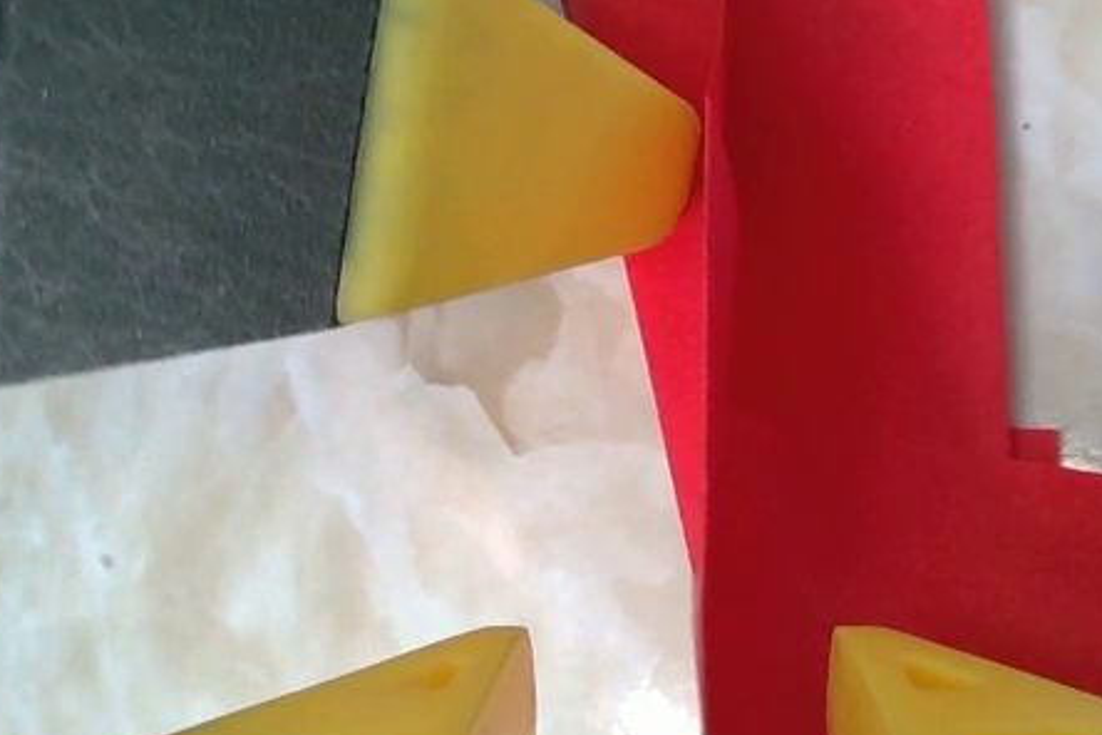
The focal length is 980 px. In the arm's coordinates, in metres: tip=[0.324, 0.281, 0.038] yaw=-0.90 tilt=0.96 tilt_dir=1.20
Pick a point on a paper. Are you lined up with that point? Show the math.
Paper: pixel (877, 197)
Going straight down, the gripper lands at: (813, 669)
Gap right in the image: about 0.014 m
Gap up in the image: about 0.055 m
Image right, in the arm's axes = (cos(yaw), sin(yaw)) = (cos(-0.90), sin(-0.90)) = (0.622, -0.783)
Image up, in the arm's axes = (-sin(yaw), cos(yaw)) = (0.783, 0.622)
Move = gap right * image right + gap up * image up = 0.014 * (0.622, -0.783) + 0.055 * (0.783, 0.622) = (0.052, 0.023) m
Target = tip + move = (0.324, 0.281) + (0.052, 0.023) = (0.376, 0.304) m
Distance to move = sqrt(0.052^2 + 0.023^2) = 0.057 m
Lined up (within 0.02 m)? 0.057 >= 0.02, so no
